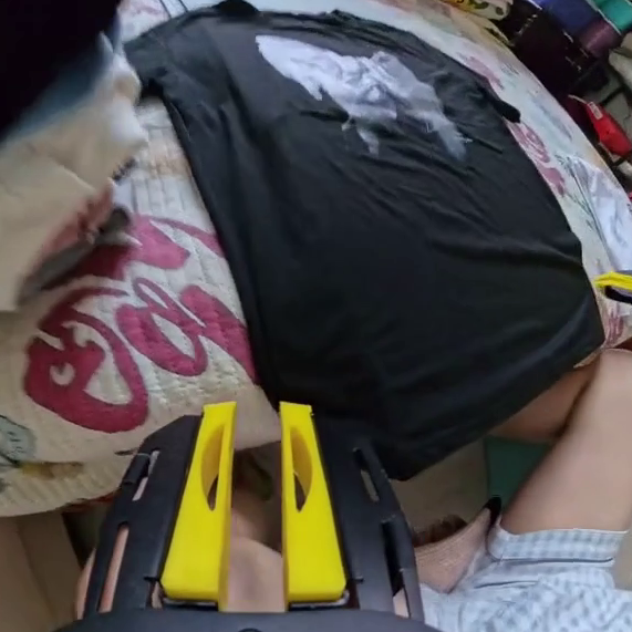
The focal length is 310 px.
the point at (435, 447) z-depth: 260 mm
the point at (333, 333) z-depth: 265 mm
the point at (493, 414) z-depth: 287 mm
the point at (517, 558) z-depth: 321 mm
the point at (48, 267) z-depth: 212 mm
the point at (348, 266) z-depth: 286 mm
